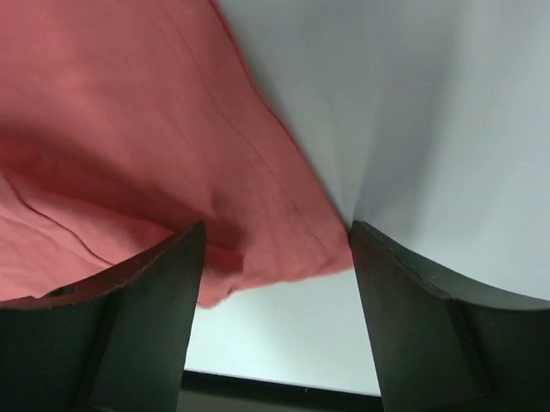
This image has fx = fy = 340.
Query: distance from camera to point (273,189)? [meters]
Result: 0.161 meters.
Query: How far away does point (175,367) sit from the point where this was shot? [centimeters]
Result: 11.8 centimeters.
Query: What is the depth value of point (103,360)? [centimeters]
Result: 6.9 centimeters.
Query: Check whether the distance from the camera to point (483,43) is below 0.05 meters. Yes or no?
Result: No.
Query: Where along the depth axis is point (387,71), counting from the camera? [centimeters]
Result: 12.5 centimeters.
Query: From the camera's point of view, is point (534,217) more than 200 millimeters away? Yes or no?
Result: No.
